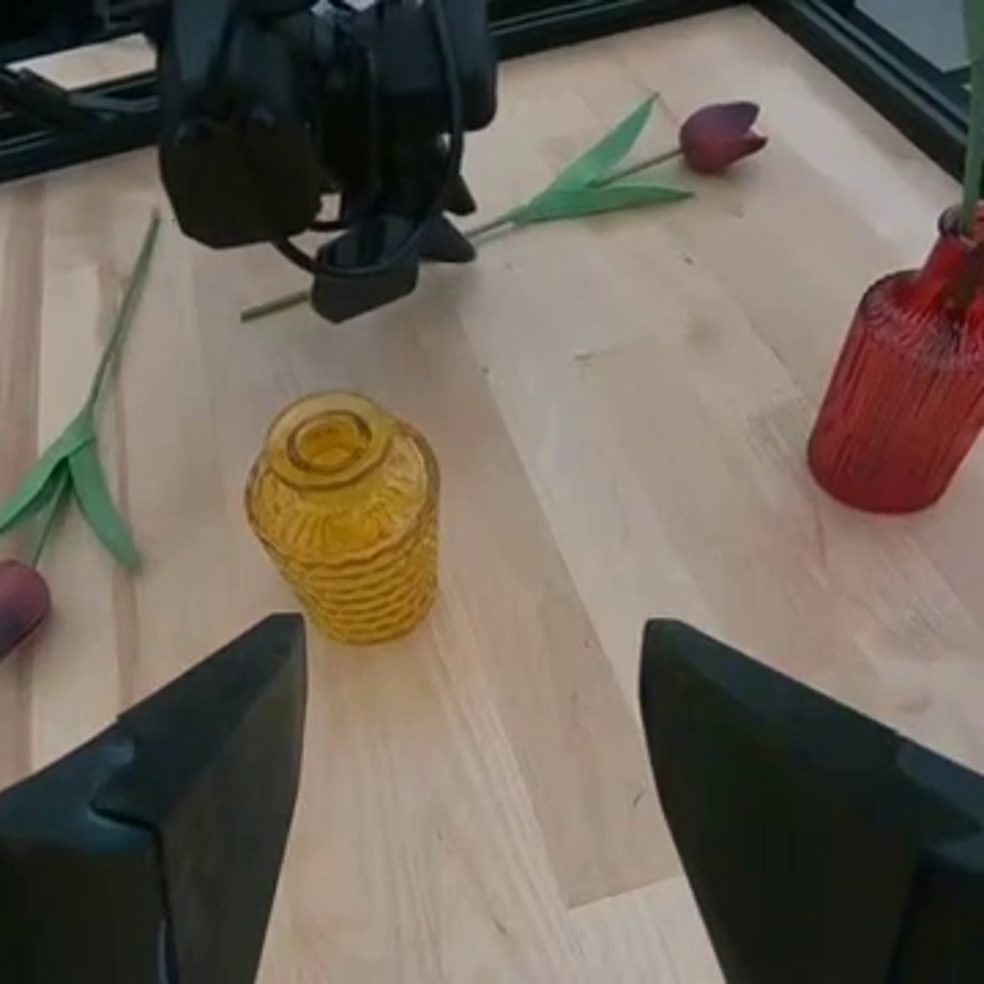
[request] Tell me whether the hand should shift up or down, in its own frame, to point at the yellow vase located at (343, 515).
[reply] down
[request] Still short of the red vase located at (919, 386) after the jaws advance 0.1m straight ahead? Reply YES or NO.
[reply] YES
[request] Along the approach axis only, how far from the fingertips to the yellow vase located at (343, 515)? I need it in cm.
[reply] 18.7cm
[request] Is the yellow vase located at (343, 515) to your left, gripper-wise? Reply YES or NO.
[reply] YES
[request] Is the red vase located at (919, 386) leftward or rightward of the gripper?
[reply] right
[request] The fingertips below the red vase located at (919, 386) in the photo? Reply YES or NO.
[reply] YES
